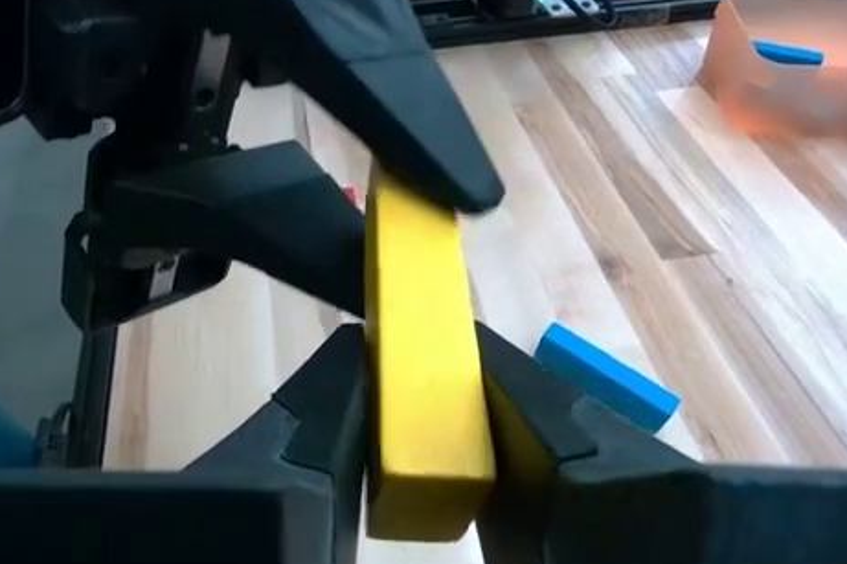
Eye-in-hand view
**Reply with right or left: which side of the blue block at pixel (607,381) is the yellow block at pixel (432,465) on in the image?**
left

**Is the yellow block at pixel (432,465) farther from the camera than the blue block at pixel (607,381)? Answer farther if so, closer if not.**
closer

